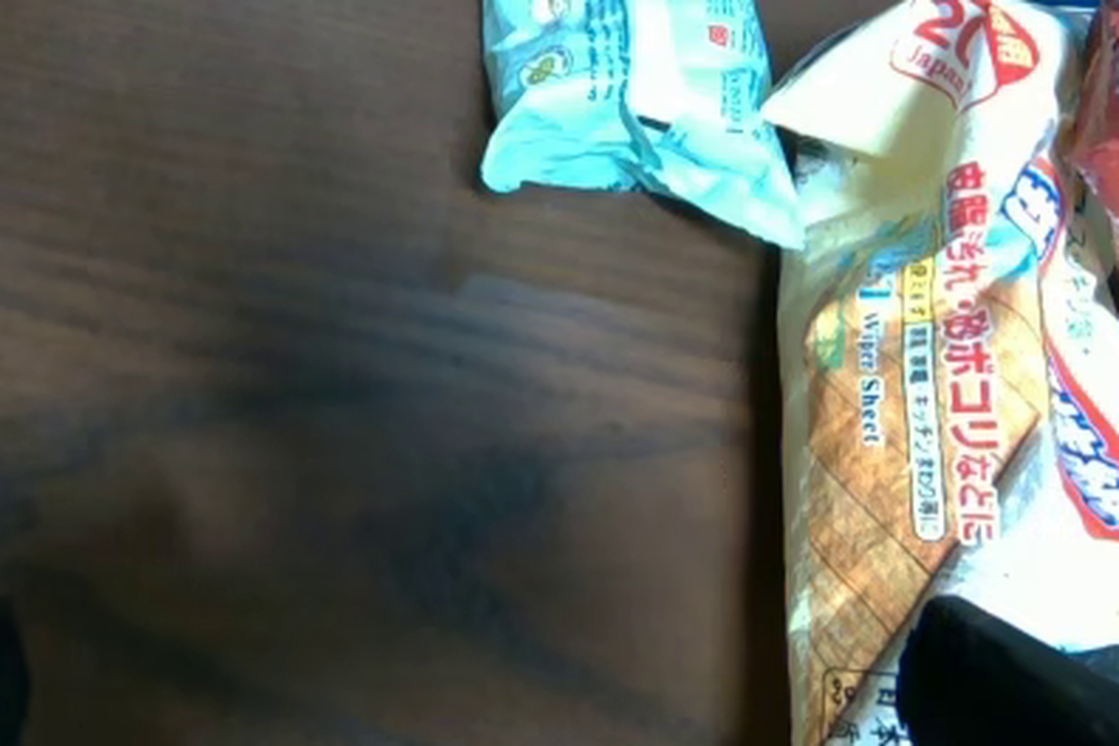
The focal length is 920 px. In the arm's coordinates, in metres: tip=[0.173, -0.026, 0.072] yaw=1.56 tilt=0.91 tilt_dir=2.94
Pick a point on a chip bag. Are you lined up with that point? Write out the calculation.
Chip bag: at (987, 380)
Spot straight below the gripper: (341, 689)
Offset right in the image: about 0.112 m
Offset up in the image: about 0.053 m
Image right, in the arm's axes = (cos(yaw), sin(yaw)) = (cos(1.56), sin(1.56)) = (0.011, 1.000)
Image up, in the arm's axes = (-sin(yaw), cos(yaw)) = (-1.000, 0.011)
Move = offset right * image right + offset up * image up = 0.112 * (0.011, 1.000) + 0.053 * (-1.000, 0.011) = (-0.052, 0.113) m
Goal = tip + move = (0.173, -0.026) + (-0.052, 0.113) = (0.121, 0.087) m
Length of the move = sqrt((-0.052)^2 + 0.113^2) = 0.124 m
Lined up (within 0.02 m)? 0.124 >= 0.02, so no
